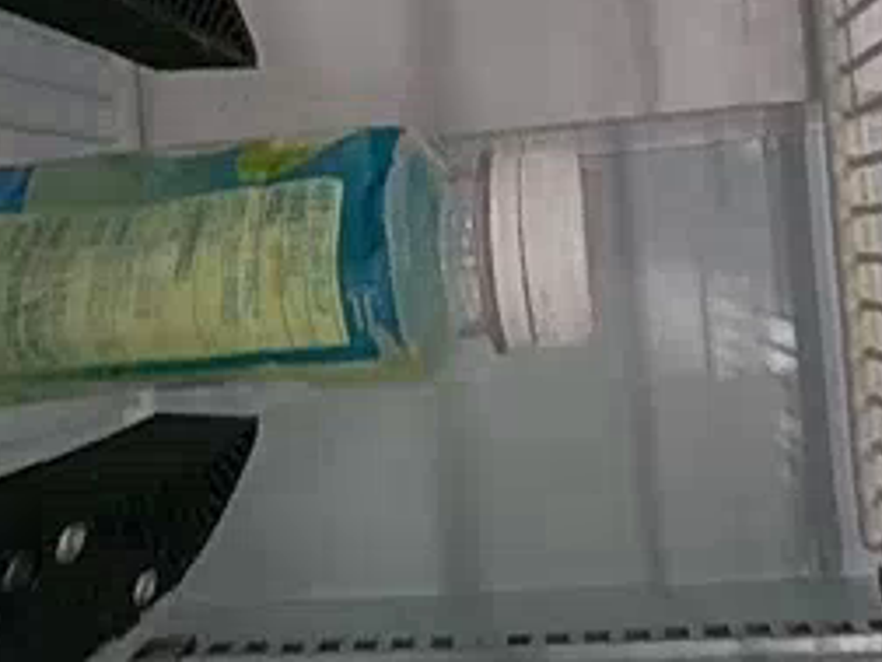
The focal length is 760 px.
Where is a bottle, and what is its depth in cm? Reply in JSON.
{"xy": [271, 257], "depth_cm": 13.5}
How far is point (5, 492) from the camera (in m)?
0.117
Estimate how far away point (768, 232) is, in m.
0.304
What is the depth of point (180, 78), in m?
0.304
